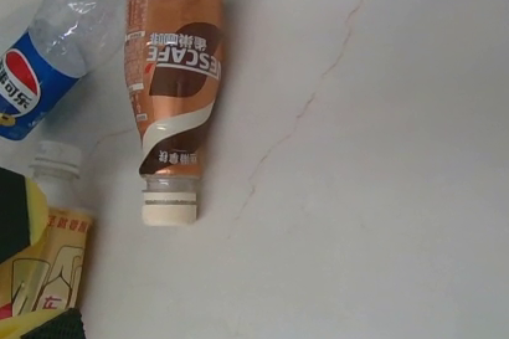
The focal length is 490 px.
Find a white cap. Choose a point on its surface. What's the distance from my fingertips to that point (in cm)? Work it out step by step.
Where the fingertips would meet: pixel (319, 337), depth: about 9.4 cm
White cap: pixel (170, 209), depth: about 28.5 cm
Forward = object depth - fingertip depth = 28.5 - 9.4 = 19.1 cm
Right of the fingertips: about -8.4 cm
Down from the fingertips: about -0.6 cm
Total distance = sqrt(forward^2 + right^2 + down^2) = sqrt(19.1^2 + (-8.4)^2 + (-0.6)^2) = 20.9 cm
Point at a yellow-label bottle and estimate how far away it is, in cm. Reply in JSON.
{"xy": [42, 257], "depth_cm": 30.2}
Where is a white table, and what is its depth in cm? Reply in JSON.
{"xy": [440, 176], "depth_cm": 23.8}
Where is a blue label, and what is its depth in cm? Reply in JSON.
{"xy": [37, 70], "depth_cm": 35.6}
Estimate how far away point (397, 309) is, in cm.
23.3
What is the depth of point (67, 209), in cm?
31.8
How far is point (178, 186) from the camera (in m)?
0.288
